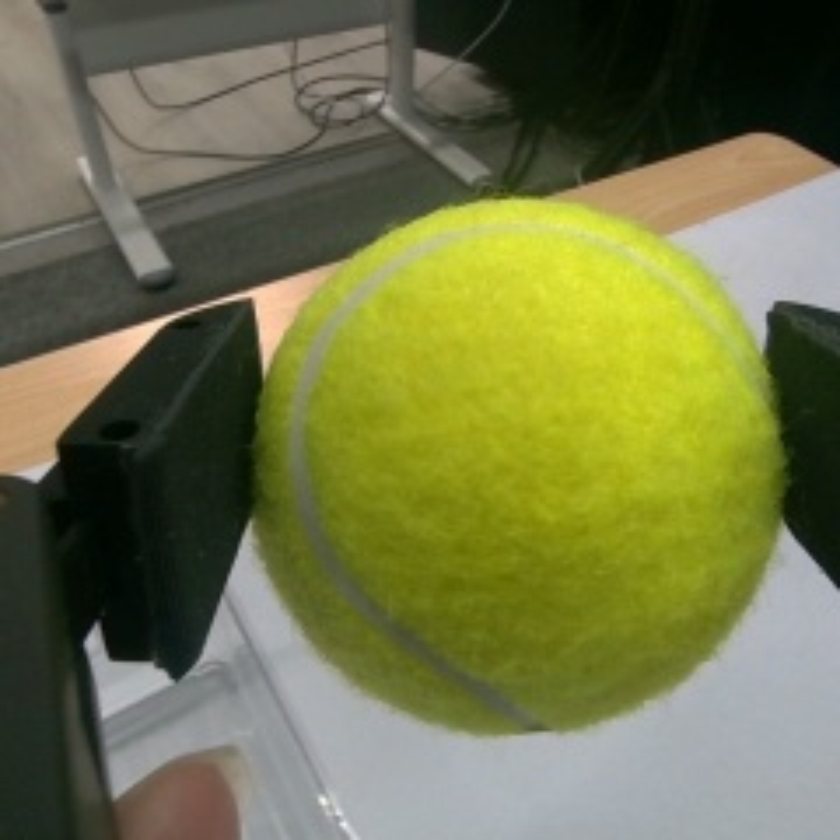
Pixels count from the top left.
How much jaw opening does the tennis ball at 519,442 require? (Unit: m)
0.068 metres
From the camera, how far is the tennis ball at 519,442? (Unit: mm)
84 millimetres
